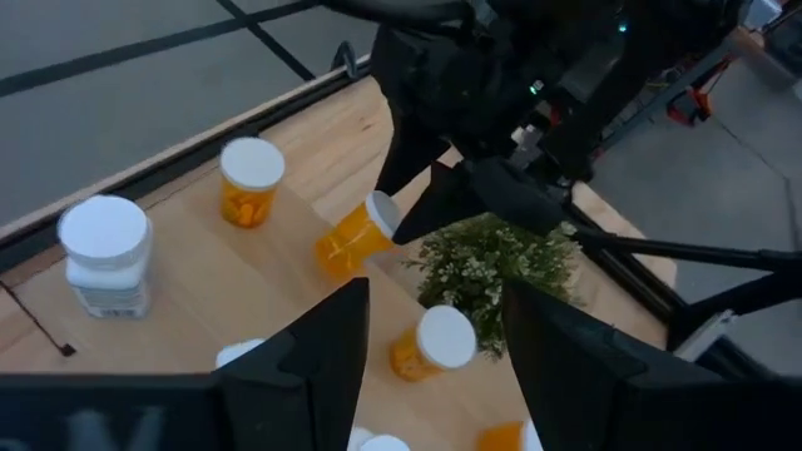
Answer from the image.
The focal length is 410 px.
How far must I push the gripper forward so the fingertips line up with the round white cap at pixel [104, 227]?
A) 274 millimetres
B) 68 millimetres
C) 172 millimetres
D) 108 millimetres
D)
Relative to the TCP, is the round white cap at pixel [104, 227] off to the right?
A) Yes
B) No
B)
